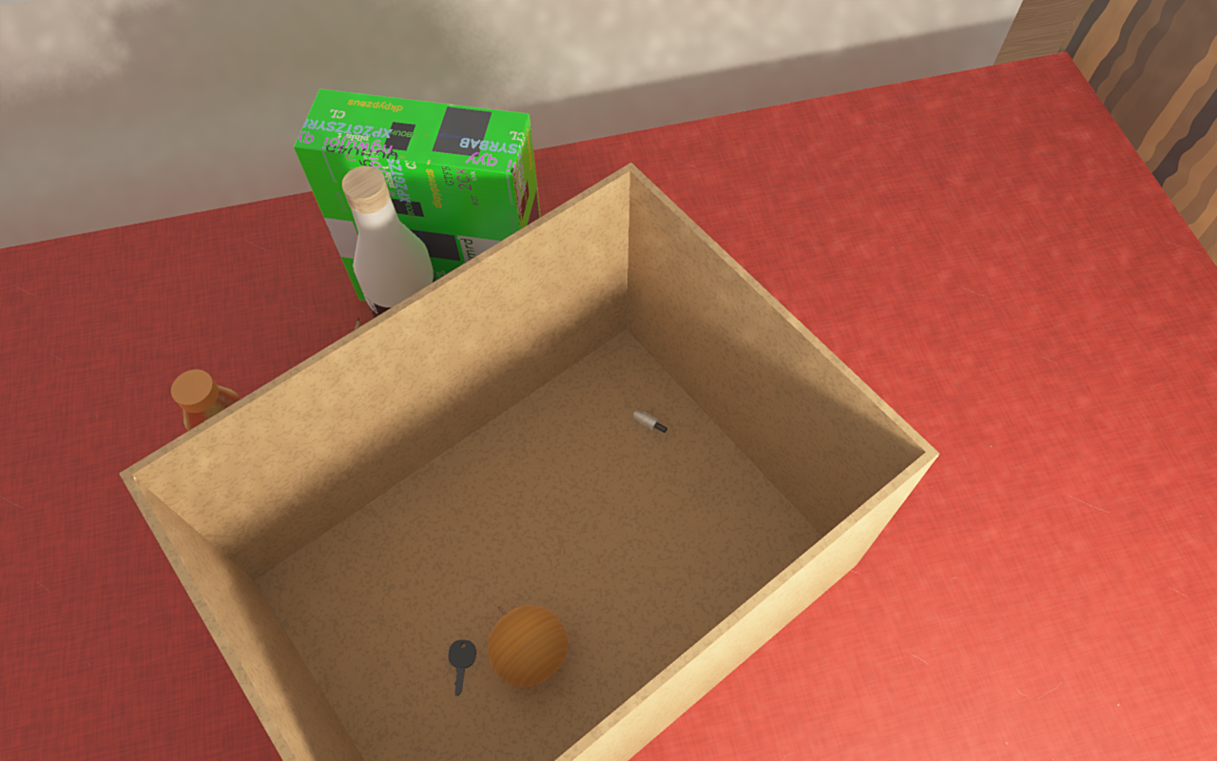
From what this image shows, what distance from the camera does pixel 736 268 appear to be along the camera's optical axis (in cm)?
62.7

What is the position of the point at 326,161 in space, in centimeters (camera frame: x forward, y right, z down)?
(70.7, -21.8, -17.0)

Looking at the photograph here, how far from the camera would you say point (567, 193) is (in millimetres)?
945

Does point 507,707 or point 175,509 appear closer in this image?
point 175,509

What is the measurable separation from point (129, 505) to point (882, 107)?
0.846 metres

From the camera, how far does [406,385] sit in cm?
68.3

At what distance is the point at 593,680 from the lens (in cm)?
70.5

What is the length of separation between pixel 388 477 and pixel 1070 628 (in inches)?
22.21

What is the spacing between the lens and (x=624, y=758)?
0.650 metres

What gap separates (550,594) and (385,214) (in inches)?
12.72

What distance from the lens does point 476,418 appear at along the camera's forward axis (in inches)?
31.22

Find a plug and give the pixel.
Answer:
(648, 420)

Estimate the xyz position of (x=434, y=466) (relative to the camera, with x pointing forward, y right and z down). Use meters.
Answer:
(0.793, -0.151, 0.075)

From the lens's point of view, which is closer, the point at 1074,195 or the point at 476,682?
the point at 476,682

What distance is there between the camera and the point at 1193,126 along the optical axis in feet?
2.912

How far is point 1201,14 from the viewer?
851 mm

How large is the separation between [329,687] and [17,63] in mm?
673

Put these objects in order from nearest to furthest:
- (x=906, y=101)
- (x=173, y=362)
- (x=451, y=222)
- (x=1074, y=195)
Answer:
(x=451, y=222), (x=173, y=362), (x=1074, y=195), (x=906, y=101)
